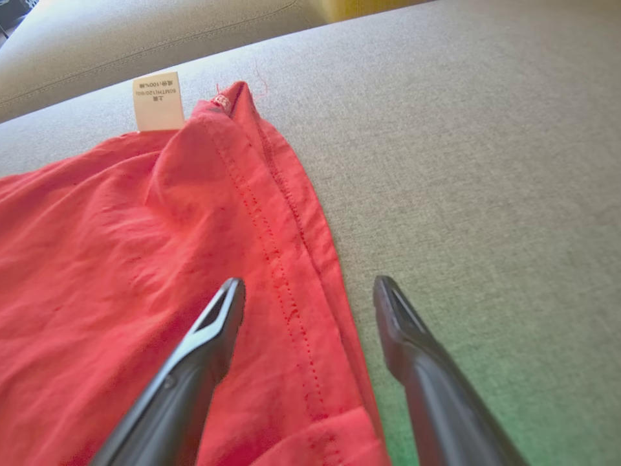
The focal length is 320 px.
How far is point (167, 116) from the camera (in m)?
0.185
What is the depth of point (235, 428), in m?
0.101
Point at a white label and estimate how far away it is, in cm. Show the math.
Location: (156, 103)
Endpoints: (134, 105), (181, 99)
Apparent size = sqrt((181 - 134)^2 + (105 - 99)^2) = 47 px
True size: about 2.8 cm
Depth = focal length * true size / apparent size = 320 * 2.8 / 47 = 19.1 cm
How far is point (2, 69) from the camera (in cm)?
46.0
